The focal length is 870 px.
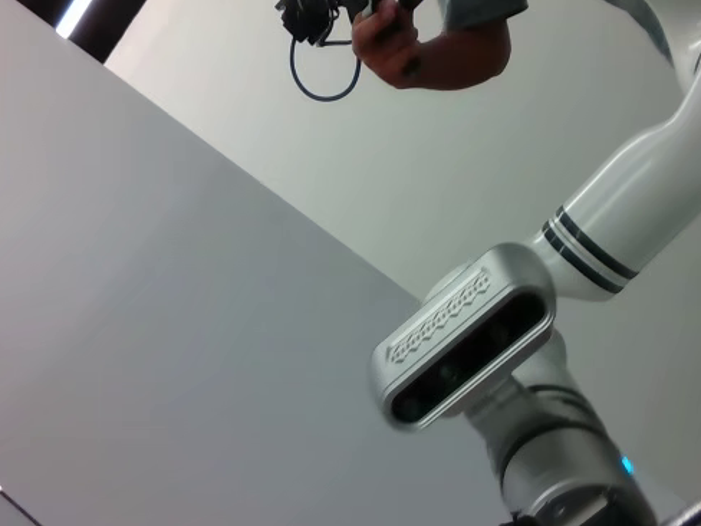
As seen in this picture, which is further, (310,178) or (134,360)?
(310,178)

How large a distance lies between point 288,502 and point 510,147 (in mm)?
2043

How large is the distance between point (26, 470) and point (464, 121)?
2.097 meters

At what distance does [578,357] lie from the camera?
275.9 cm

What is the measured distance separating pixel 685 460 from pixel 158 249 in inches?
89.82

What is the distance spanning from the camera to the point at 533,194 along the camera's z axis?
8.946 feet

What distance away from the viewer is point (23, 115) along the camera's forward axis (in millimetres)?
951

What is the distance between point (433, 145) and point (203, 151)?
191.0cm

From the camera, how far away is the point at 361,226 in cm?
281.6

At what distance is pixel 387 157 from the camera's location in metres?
2.800

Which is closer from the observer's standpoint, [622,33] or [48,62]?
[48,62]

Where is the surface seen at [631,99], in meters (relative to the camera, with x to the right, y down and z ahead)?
(0.853, -0.497, 2.683)

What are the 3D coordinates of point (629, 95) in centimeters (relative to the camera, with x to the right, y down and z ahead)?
(84.9, -51.0, 268.4)

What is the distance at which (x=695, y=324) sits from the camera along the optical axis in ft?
8.996

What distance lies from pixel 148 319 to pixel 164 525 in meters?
0.205

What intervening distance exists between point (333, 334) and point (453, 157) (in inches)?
76.81

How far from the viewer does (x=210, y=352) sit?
895 mm

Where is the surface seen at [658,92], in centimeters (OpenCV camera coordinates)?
(93.1, -51.6, 267.3)

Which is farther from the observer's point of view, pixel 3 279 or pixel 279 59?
pixel 279 59

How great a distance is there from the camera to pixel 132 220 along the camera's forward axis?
0.923 metres

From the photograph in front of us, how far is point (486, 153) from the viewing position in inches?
108.15
